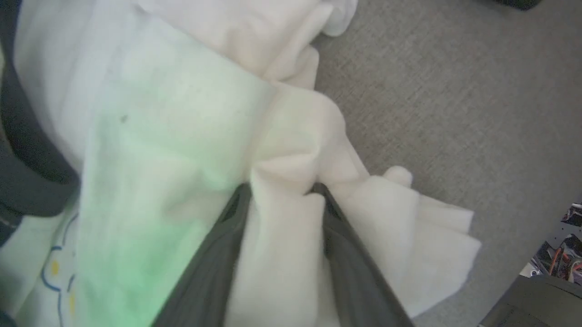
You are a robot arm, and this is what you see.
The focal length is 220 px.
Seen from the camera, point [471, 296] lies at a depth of 110 millimeters.
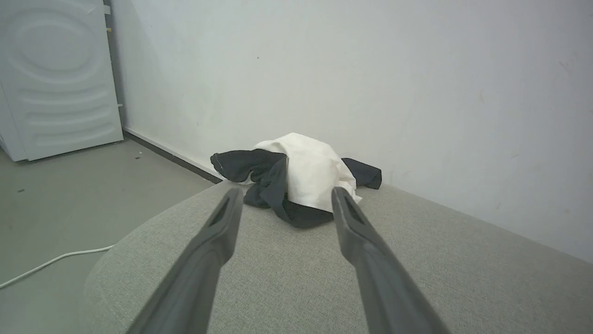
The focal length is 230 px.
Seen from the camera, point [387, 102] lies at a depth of 600 millimeters.
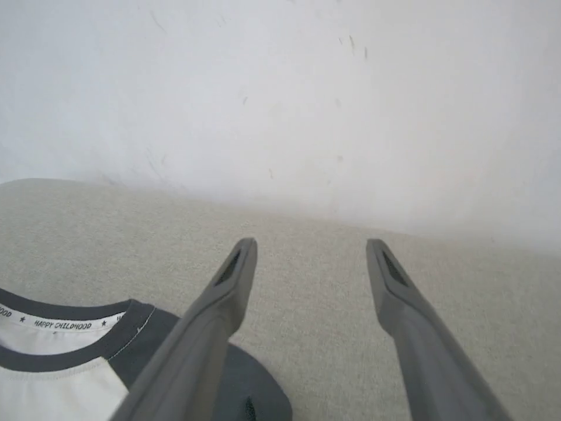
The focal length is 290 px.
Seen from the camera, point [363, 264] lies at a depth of 325 millimeters.
